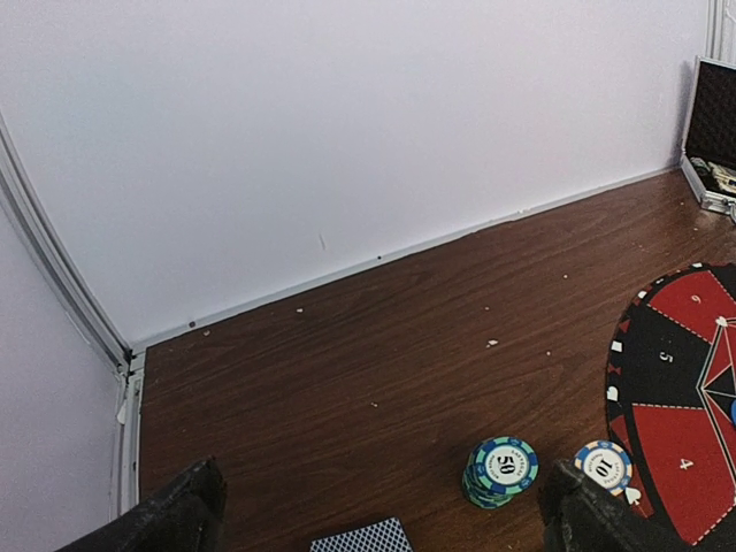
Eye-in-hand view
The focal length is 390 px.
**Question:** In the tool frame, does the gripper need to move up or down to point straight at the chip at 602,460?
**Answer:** down

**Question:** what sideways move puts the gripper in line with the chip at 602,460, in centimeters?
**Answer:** right 13.8 cm

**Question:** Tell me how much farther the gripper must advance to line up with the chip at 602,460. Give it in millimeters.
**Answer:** around 76 mm

